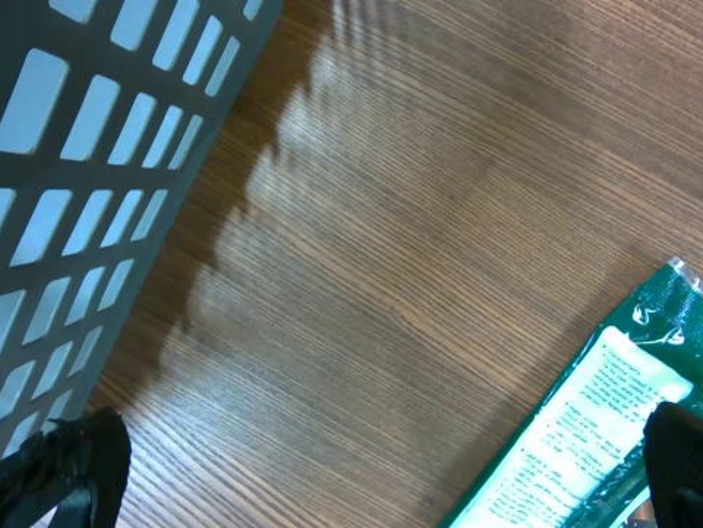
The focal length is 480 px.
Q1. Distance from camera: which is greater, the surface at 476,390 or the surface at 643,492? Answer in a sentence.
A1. Between the surface at 476,390 and the surface at 643,492, the greater distance from the camera belongs to the surface at 476,390.

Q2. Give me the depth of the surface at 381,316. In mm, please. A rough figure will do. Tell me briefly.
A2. The camera depth at the surface at 381,316 is 263mm.

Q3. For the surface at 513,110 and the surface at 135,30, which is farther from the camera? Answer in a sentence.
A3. Of the pair the surface at 513,110 and the surface at 135,30, the one farther out is the surface at 513,110.

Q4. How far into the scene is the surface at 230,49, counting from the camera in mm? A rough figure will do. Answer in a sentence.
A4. The distance between the lens and the surface at 230,49 is 224mm.

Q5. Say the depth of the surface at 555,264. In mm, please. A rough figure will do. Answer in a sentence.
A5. In camera coordinates, the surface at 555,264 has a depth of 244mm.

